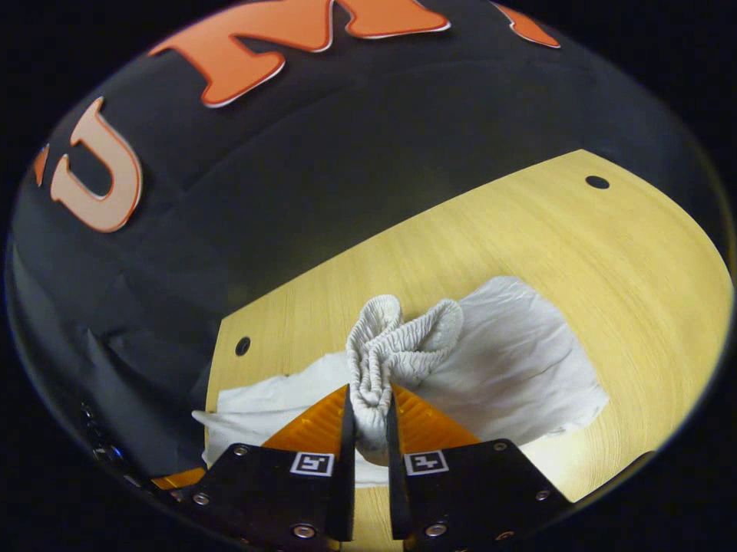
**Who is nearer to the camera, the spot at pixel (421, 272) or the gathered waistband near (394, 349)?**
the gathered waistband near (394, 349)

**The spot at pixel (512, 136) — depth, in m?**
0.364 m

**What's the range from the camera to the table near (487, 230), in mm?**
441 mm

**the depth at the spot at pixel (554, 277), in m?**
0.311 m

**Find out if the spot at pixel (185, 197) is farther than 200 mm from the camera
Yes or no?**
yes

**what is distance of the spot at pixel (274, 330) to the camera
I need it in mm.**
519 mm

